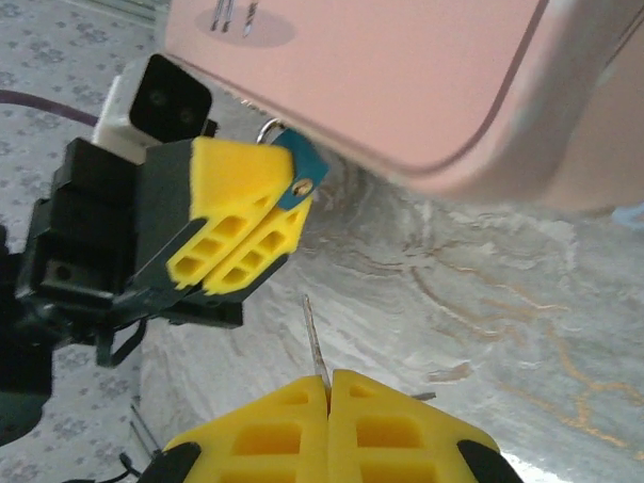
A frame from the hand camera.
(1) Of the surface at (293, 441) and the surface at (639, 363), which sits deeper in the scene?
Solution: The surface at (639, 363)
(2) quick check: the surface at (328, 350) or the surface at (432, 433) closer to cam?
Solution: The surface at (432, 433)
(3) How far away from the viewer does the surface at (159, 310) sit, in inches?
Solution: 7.1 inches
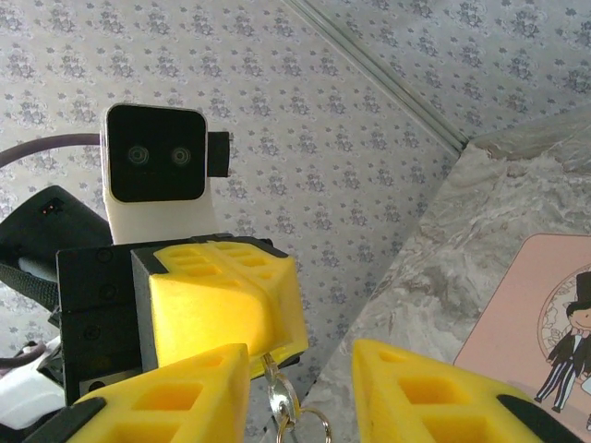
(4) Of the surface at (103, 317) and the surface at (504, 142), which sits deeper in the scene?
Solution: The surface at (504, 142)
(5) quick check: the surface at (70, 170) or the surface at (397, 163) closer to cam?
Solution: The surface at (70, 170)
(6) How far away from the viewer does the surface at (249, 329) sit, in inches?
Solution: 3.8 inches
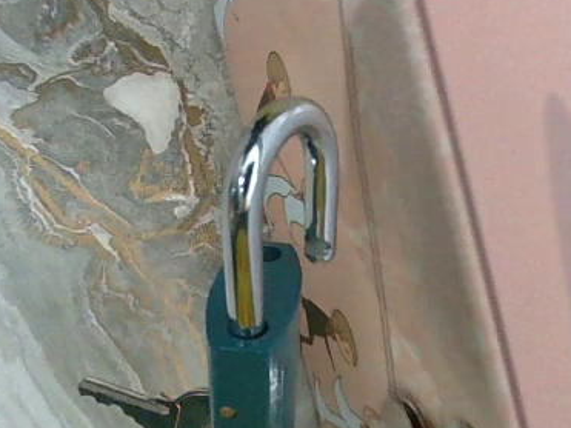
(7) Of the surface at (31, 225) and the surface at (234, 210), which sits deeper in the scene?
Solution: The surface at (31, 225)
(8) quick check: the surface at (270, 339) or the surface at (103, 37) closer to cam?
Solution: The surface at (270, 339)
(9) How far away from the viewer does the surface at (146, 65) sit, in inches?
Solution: 6.3 inches
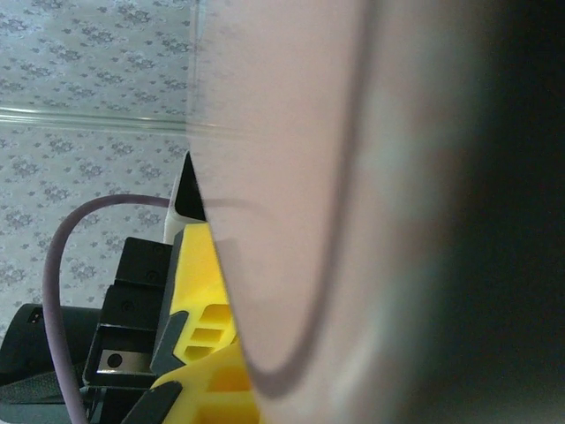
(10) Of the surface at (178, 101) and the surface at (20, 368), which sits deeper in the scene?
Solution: The surface at (178, 101)
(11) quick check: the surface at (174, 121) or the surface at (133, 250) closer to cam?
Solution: The surface at (133, 250)
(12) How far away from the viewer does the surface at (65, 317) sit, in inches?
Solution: 8.3 inches
